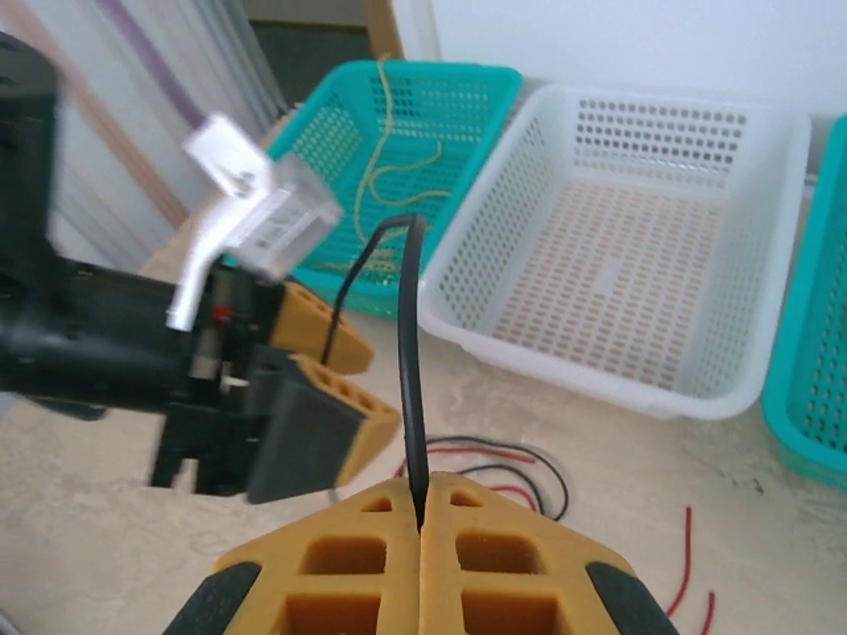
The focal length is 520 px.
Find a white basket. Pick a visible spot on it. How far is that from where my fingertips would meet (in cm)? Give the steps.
Where the fingertips would meet: at (424, 502), depth ≈ 9.4 cm
White basket: at (610, 261), depth ≈ 54.3 cm
Forward = object depth - fingertip depth = 54.3 - 9.4 = 44.9 cm
Right of the fingertips ≈ 19.8 cm
Down from the fingertips ≈ -8.9 cm
Total distance = sqrt(forward^2 + right^2 + down^2) = sqrt(44.9^2 + 19.8^2 + (-8.9)^2) = 49.9 cm
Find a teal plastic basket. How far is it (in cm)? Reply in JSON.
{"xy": [454, 105], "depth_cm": 67.0}
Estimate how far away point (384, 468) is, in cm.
47.5
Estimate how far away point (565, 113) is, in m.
0.583
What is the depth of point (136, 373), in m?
0.198
